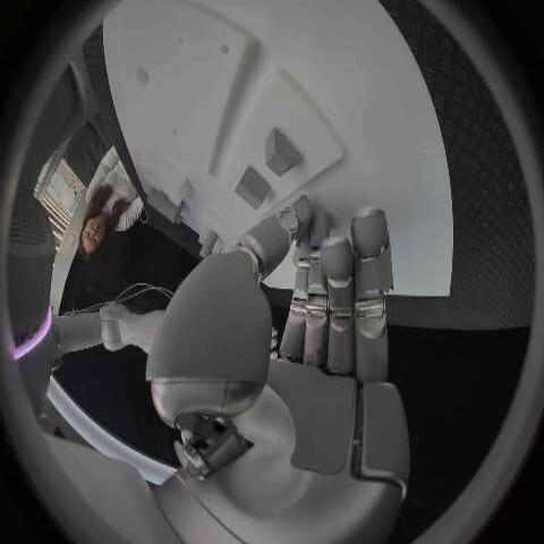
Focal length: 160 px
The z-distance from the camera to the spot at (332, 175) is 91 mm.
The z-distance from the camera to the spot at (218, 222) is 206 mm.
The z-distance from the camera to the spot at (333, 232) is 136 mm.
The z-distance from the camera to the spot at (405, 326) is 222 mm.
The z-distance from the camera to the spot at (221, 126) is 84 mm.
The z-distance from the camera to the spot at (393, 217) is 89 mm.
